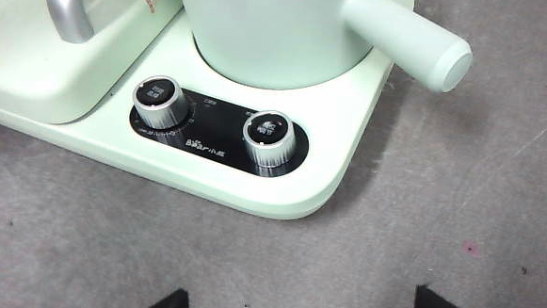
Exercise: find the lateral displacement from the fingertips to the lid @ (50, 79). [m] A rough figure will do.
left 0.17

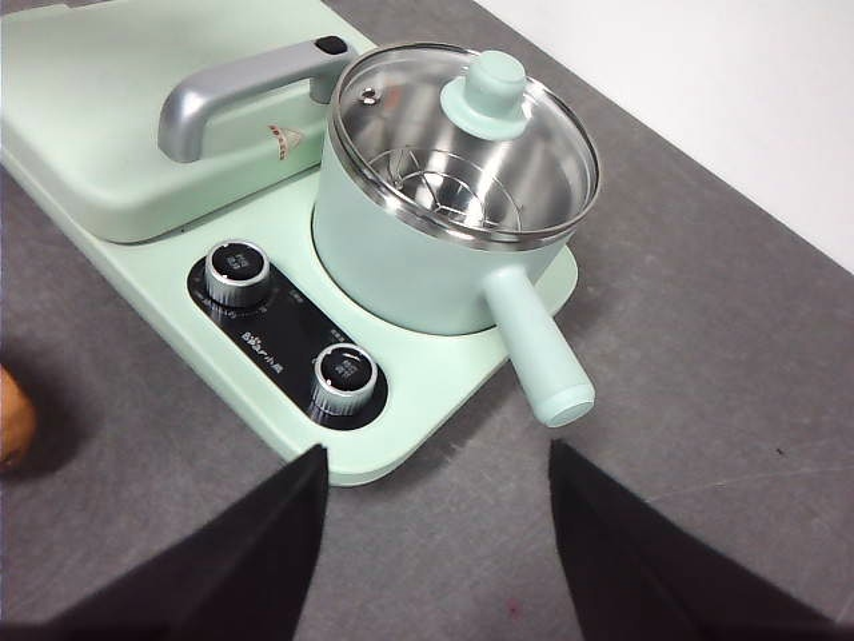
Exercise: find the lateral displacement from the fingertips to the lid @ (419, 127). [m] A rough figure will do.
left 0.01

